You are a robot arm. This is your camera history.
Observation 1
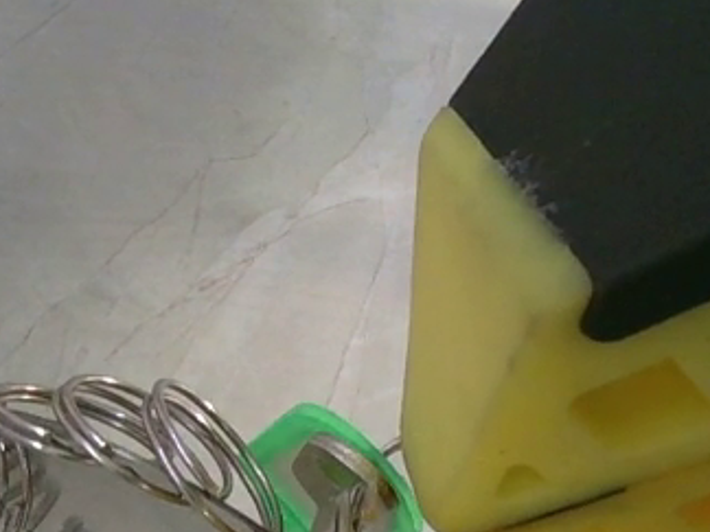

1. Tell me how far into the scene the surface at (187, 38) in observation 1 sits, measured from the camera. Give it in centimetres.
About 32.8 centimeters.
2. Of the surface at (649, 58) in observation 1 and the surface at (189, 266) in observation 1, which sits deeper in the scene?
The surface at (189, 266) in observation 1.
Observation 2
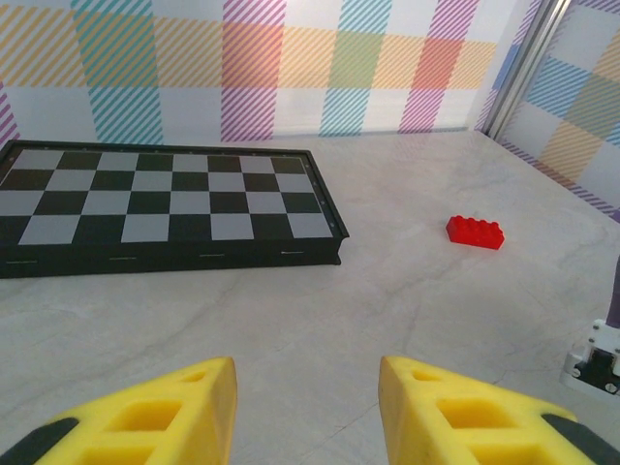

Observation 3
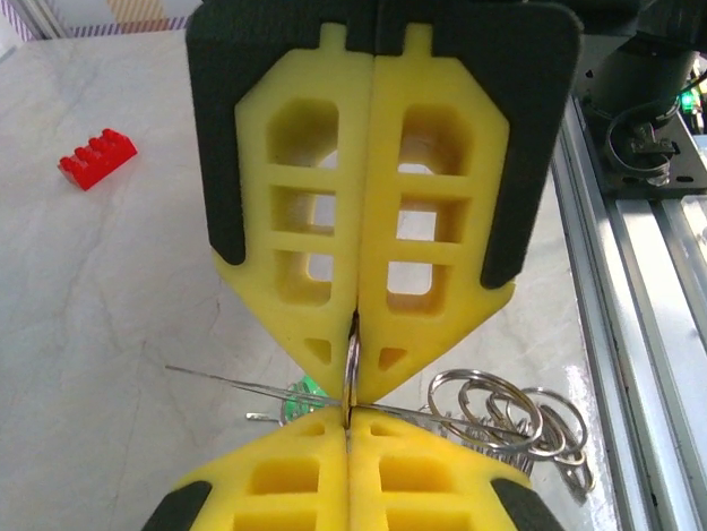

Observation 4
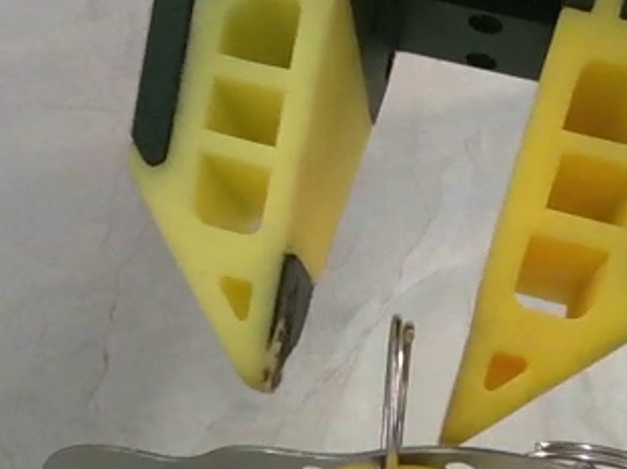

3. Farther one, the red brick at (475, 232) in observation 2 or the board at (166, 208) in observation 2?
The red brick.
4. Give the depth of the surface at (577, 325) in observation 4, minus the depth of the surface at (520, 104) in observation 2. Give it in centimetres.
-69.0 centimeters.
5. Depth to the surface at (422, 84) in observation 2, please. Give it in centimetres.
About 70.4 centimeters.
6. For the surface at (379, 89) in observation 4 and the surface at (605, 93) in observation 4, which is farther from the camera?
The surface at (379, 89) in observation 4.
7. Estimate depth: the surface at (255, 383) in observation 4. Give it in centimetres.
About 11.4 centimeters.
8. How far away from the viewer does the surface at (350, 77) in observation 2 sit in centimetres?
About 63.2 centimeters.
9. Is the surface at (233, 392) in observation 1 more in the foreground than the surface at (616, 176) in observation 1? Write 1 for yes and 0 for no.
0
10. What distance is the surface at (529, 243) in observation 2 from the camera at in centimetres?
About 51.0 centimeters.
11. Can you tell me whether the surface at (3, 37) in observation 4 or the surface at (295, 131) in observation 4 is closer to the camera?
The surface at (295, 131) in observation 4.
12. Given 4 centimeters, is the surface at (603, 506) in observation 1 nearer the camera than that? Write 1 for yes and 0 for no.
0
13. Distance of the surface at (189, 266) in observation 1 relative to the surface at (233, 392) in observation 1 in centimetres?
About 4.6 centimeters.
